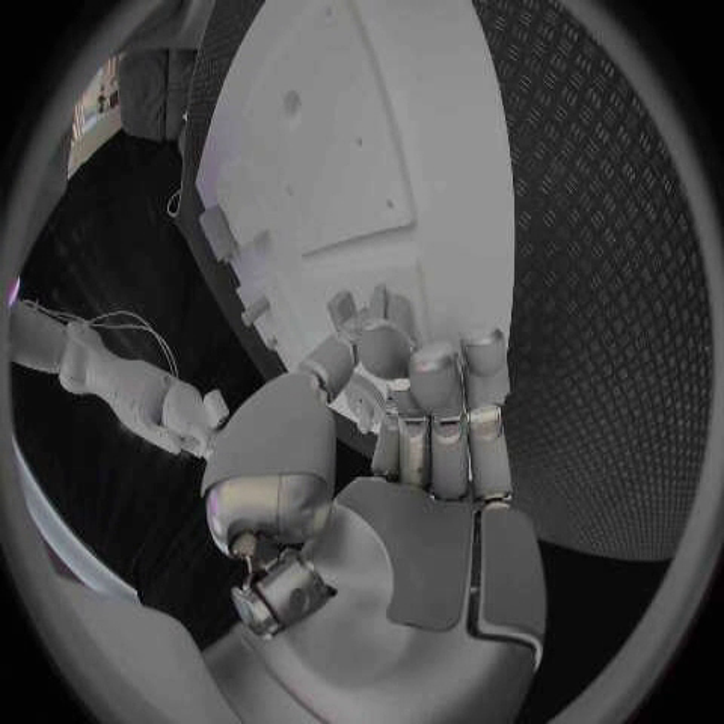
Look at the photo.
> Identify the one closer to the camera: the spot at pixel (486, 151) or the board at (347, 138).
The spot at pixel (486, 151)
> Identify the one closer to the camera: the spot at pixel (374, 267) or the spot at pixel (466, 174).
The spot at pixel (466, 174)
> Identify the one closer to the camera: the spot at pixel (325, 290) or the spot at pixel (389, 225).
The spot at pixel (389, 225)
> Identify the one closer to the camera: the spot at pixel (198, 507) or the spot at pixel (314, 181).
The spot at pixel (314, 181)
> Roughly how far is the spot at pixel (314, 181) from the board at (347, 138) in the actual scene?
3.6cm
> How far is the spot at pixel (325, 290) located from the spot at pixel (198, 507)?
175.4cm
